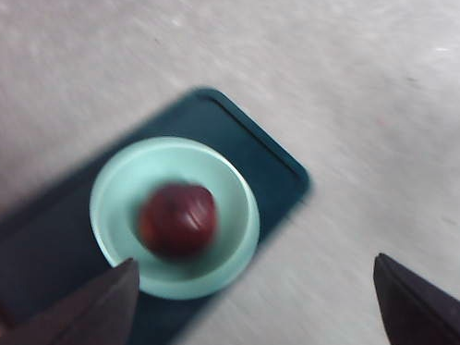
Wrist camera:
Q1. Can you confirm the bowl @ [234, 177] lies to the right of the end effector? Reply YES or NO.
A1. NO.

Q2. Q: how far are the fingertips from the plum @ [178, 218]? Use m.
A2. From the fingertips, the distance to the plum @ [178, 218] comes to 0.205 meters.

Q3. Along the approach vector, what's the offset from the TCP to the bowl @ [234, 177]? Use m.
A3. The bowl @ [234, 177] lies ahead of the gripper tips, along the gripper axis, by 0.223 meters.

